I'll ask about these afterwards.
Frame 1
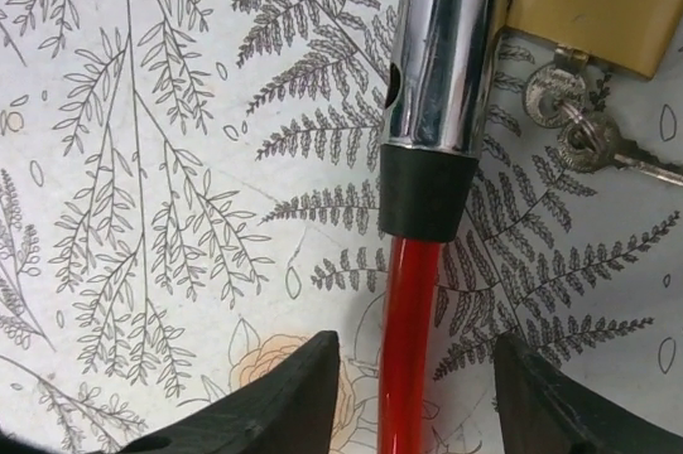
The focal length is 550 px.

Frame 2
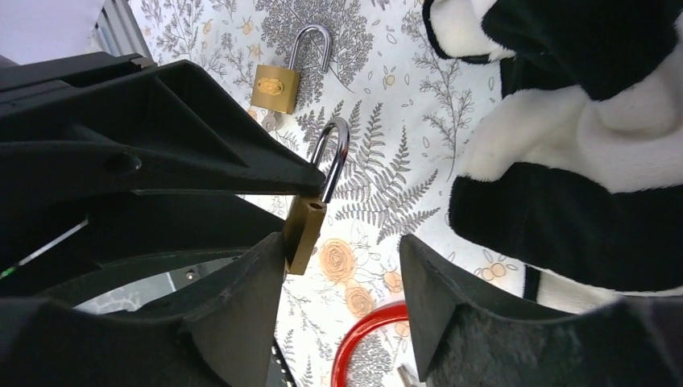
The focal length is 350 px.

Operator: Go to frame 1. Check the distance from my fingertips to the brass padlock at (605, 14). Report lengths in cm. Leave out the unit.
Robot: 9.2
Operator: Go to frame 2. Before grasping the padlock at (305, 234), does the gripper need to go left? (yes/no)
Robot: Yes
